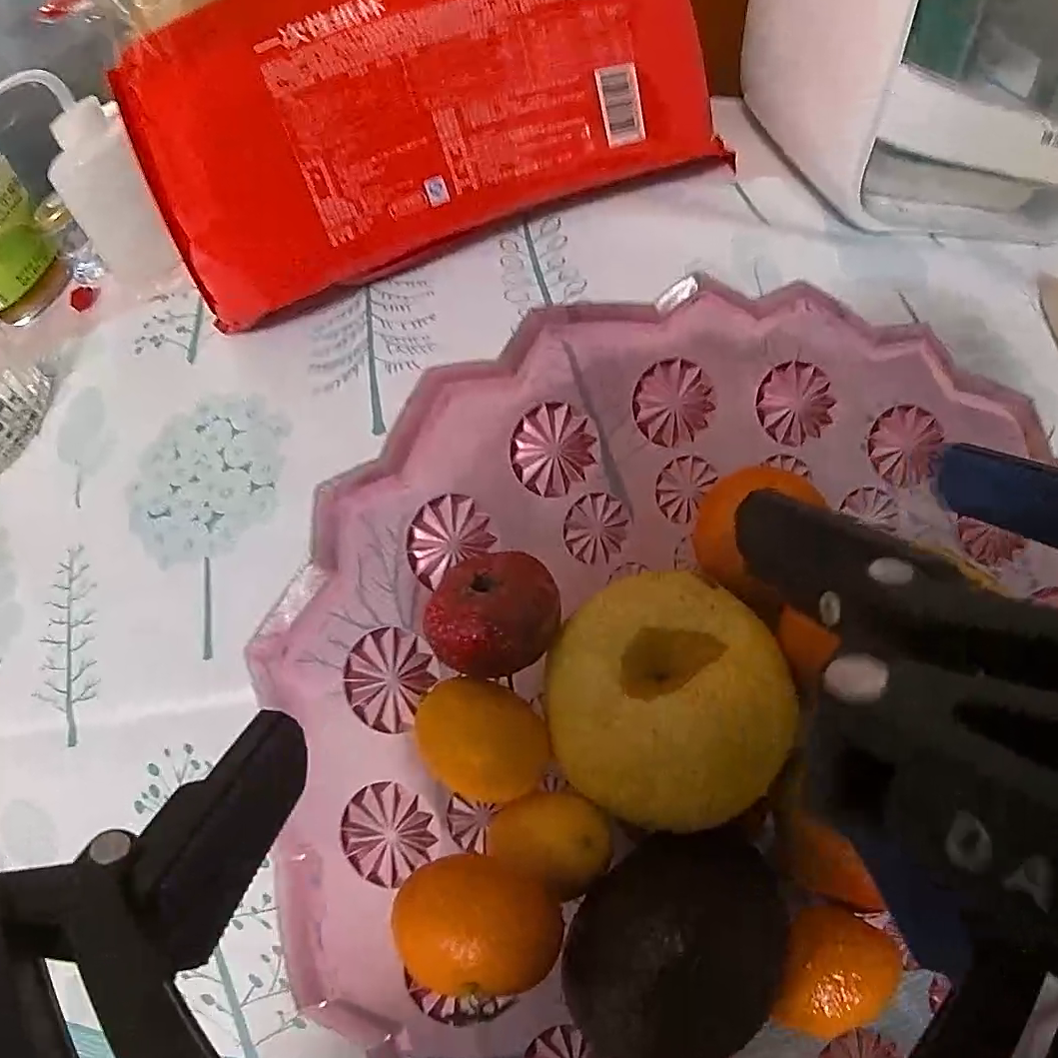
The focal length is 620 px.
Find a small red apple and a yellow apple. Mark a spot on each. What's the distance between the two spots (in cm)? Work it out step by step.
Small red apple: pixel (490, 612), depth ≈ 15.2 cm
Yellow apple: pixel (665, 707), depth ≈ 13.9 cm
Difference across the image ≈ 4.7 cm
Depth difference = 15.2 − 13.9 = 1.3 cm
Distance = √(difference across the image² + depth difference²) = √(4.7² + 1.3²) = 4.9 cm
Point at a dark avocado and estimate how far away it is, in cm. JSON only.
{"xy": [660, 957], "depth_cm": 10.9}
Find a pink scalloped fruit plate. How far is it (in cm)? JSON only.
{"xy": [460, 408], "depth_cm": 17.1}
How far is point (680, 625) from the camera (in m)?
0.152
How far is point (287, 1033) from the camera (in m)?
0.153
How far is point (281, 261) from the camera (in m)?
0.233
